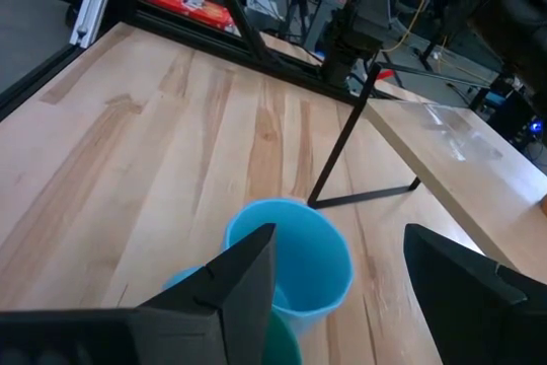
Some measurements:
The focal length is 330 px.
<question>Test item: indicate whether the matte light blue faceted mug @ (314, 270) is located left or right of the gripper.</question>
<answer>left</answer>
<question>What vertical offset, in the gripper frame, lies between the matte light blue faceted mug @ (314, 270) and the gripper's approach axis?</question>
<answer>down 9.4 cm</answer>
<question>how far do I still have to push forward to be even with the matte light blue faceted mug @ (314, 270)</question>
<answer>11.4 cm</answer>
